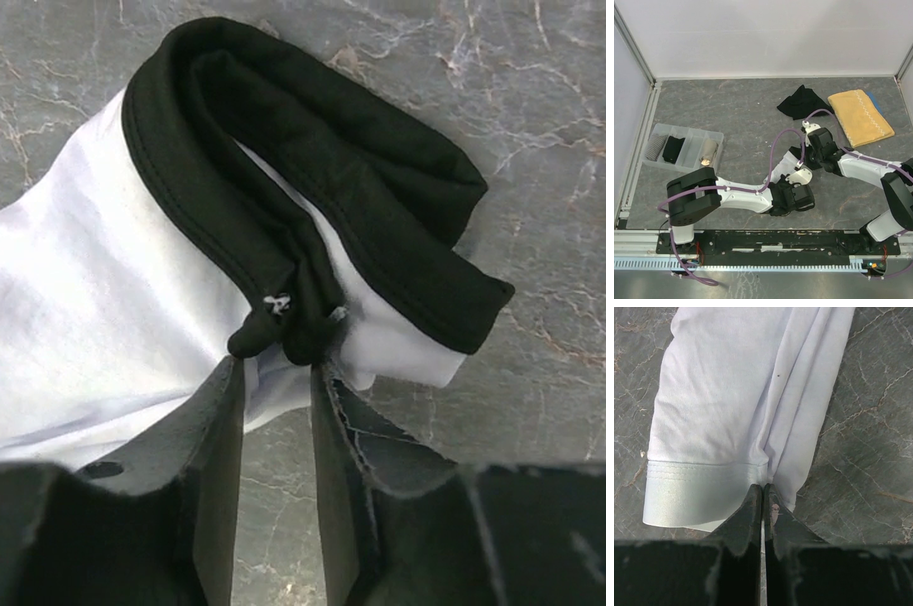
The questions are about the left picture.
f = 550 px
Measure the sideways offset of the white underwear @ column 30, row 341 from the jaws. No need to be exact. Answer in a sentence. The sideways correction needed to align the end effector with the white underwear @ column 30, row 341 is 7cm left.
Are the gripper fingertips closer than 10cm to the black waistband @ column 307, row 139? Yep.
